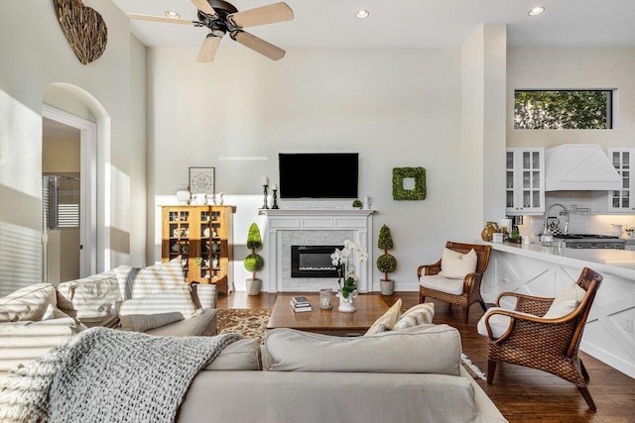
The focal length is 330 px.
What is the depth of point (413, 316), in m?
1.684
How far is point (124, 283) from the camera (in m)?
2.646
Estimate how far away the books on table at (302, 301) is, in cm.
312.6
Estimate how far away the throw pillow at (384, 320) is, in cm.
182.8
